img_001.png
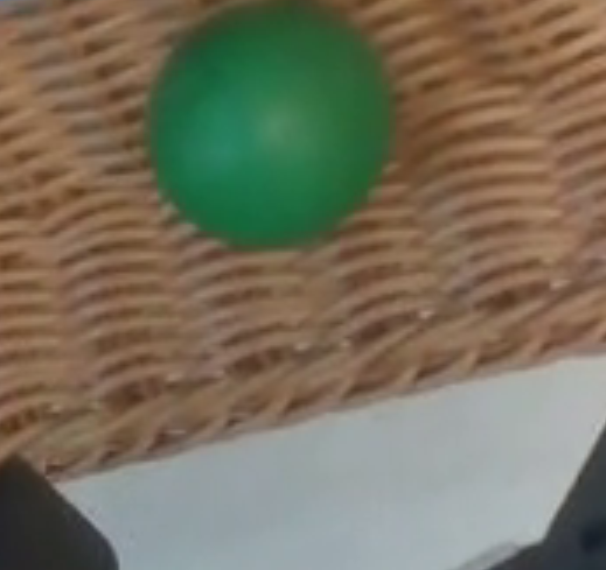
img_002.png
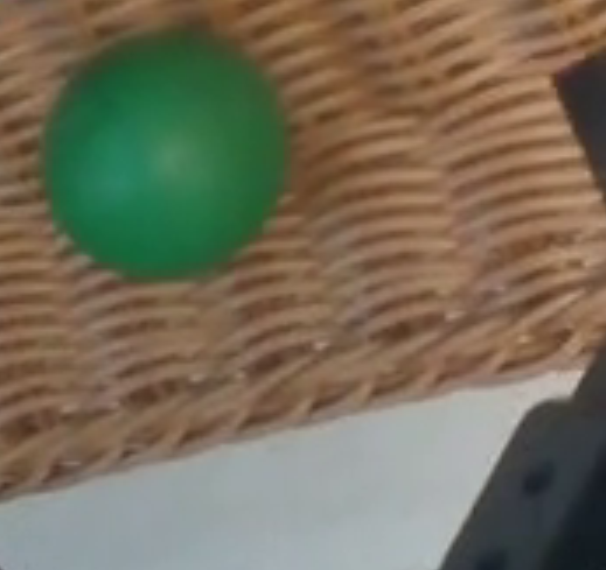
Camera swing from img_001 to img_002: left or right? right
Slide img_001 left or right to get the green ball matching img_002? left
